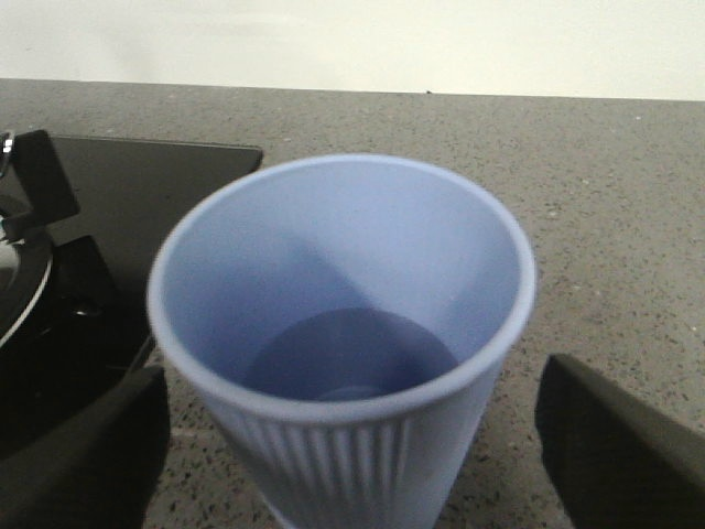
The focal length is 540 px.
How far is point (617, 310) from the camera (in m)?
0.250
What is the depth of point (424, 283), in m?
0.163
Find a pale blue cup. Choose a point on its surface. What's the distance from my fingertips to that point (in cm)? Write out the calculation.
Where the fingertips would meet: at (359, 399), depth ≈ 11.7 cm
Pale blue cup: at (342, 300), depth ≈ 17.6 cm
Ahead = object depth - fingertip depth = 17.6 - 11.7 = 5.9 cm
Right of the fingertips ≈ -0.5 cm
Down from the fingertips ≈ -1.6 cm
Distance = sqrt(ahead^2 + right^2 + down^2) = sqrt(5.9^2 + (-0.5)^2 + (-1.6)^2) = 6.1 cm
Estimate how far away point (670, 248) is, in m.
0.281
